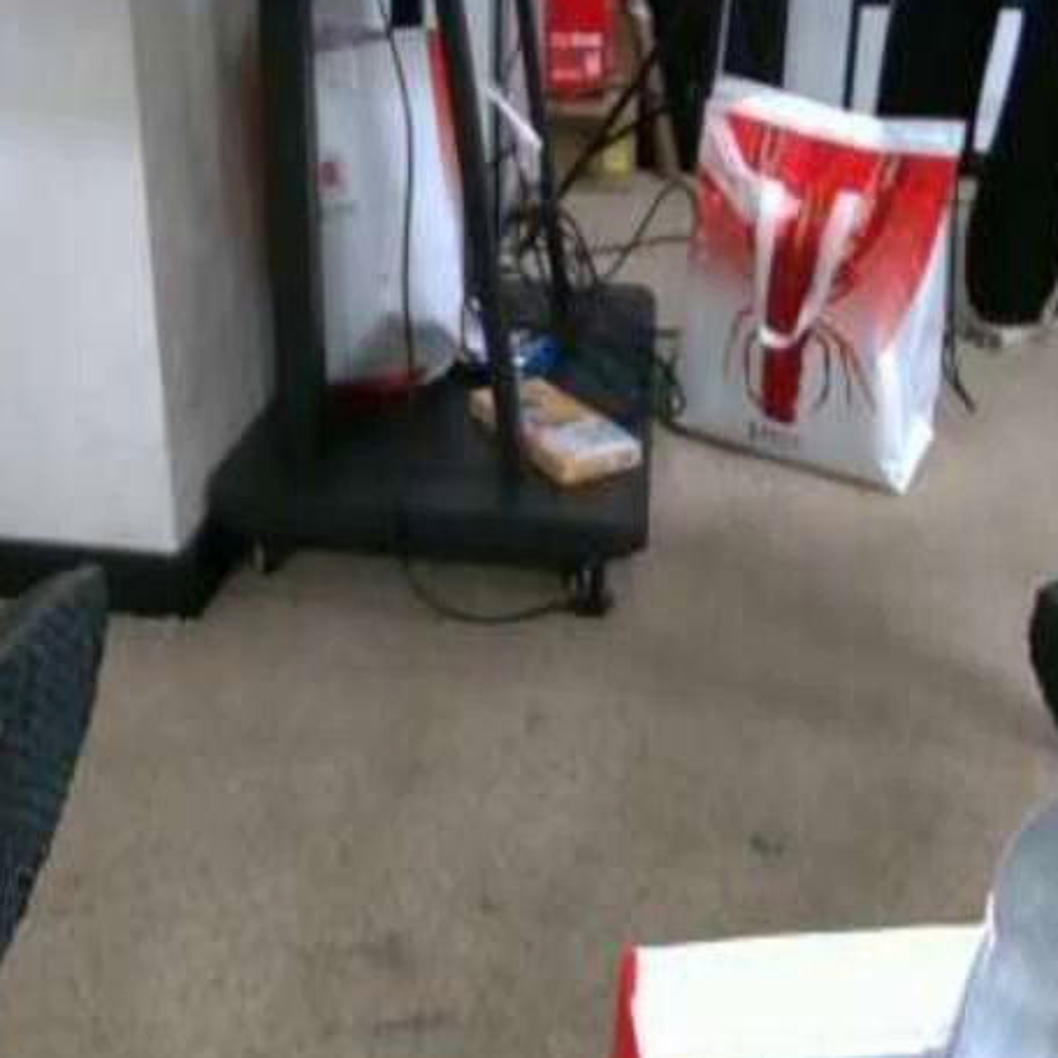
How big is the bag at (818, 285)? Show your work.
True size ≈ 27.5 cm
Opposite edges: (690, 274), (944, 296)
Size in the image = √((944 − 690)² + (296 − 274)²) = 255 px
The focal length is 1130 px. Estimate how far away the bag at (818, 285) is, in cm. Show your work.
Depth = focal length × true size ÷ size in the image = 1130 × 27.5 ÷ 255 = 121.9 cm
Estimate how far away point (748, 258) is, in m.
1.245
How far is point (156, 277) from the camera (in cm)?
93.4
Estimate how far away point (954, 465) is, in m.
1.310
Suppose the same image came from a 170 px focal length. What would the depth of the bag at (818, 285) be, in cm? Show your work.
Depth = focal length × true size ÷ size in the image = 170 × 27.5 ÷ 255 = 18.3 cm
